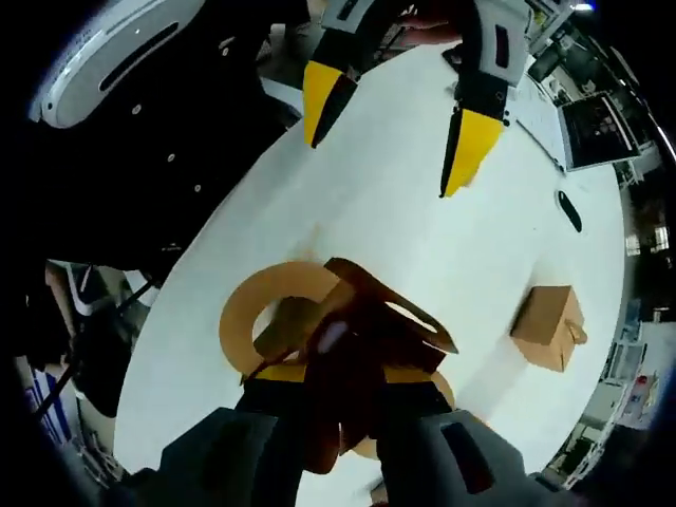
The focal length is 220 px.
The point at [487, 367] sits 9.5 in from the camera.
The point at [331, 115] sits 4.1 in from the camera.
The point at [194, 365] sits 8.3 in from the camera.
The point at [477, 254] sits 10.2 in from the camera.
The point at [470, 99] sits 2.7 in from the camera.
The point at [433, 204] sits 10.2 in from the camera.
